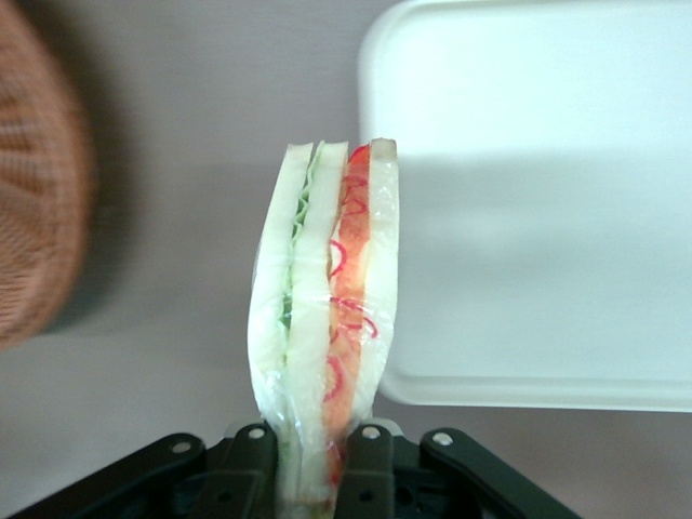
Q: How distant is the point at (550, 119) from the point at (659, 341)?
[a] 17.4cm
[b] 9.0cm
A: a
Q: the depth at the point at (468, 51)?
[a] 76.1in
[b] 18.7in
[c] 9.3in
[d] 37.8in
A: c
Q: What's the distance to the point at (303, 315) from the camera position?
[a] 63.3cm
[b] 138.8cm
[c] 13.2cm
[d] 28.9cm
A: c
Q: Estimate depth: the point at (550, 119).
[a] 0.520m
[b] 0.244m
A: b
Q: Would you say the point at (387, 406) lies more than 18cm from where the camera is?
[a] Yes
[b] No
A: a
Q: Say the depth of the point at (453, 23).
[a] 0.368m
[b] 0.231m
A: b
